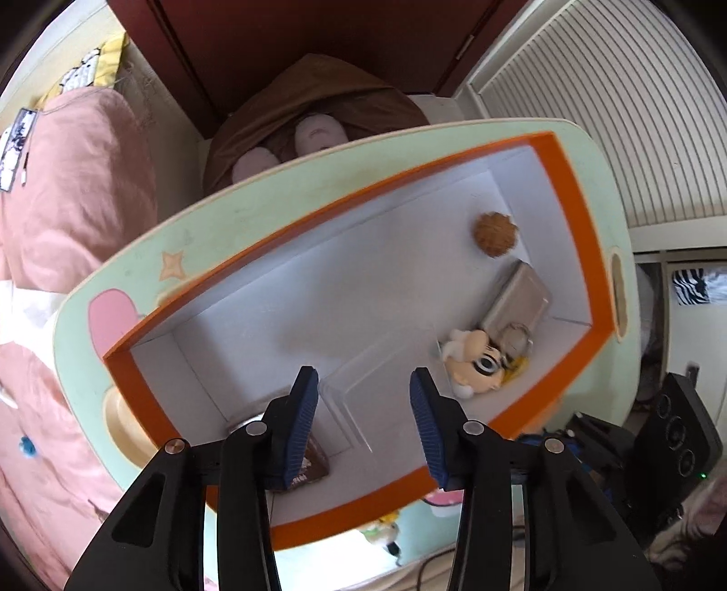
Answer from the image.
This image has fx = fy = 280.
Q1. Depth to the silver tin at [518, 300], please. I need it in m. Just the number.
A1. 0.153

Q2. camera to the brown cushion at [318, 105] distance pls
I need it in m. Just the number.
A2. 0.504

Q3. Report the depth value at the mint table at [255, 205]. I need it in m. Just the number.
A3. 0.147

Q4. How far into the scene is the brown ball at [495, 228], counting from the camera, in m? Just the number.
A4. 0.152

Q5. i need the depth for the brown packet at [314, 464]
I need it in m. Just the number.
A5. 0.138

